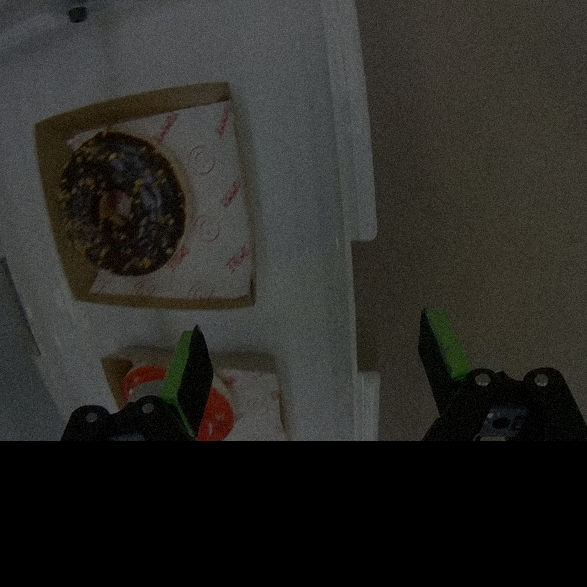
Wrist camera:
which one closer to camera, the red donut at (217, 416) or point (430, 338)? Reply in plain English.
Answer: Point (430, 338) is in front.
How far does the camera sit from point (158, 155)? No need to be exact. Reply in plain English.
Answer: 222 millimeters.
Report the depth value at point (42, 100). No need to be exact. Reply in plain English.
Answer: I'd say 241 millimeters.
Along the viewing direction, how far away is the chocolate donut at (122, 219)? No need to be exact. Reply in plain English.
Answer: About 230 millimeters from the camera.
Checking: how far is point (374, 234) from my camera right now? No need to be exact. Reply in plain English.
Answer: Approximately 216 millimeters.
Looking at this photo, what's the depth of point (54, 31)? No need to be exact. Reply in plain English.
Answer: I'd estimate 214 millimeters.
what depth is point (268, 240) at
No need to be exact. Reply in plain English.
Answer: Close to 246 millimeters.
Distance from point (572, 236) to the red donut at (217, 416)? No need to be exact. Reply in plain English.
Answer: Best guess: 293 millimeters.
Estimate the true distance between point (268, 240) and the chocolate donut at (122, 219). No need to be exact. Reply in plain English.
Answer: Roughly 95 millimeters.
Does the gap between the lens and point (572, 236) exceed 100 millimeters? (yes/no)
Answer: yes
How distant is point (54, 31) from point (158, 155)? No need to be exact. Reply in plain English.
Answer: They're about 127 millimeters apart.
